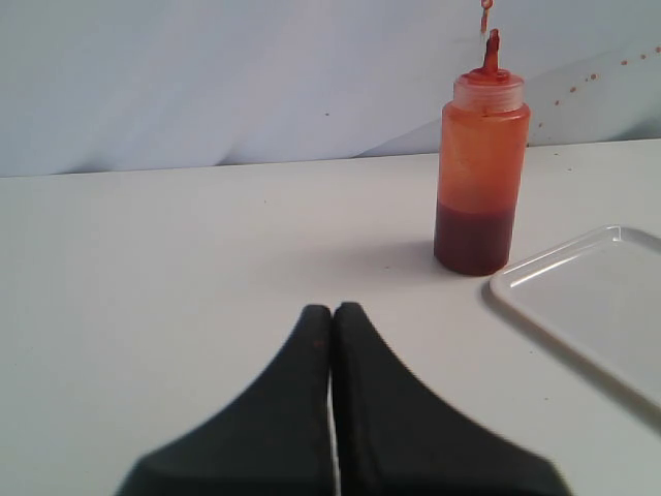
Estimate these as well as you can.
- How much further from the camera does the spot at x=157, y=214 appear to be than the bottle at pixel x=480, y=166? If it isn't there, say "null".
- approx. 17.1 centimeters
- What's the z-distance of the spot at x=415, y=47 from the camera?
- approx. 63.3 centimeters
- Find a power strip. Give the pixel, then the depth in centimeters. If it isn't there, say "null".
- null
- What's the z-distance of the spot at x=450, y=61 from the camera?
- approx. 64.8 centimeters
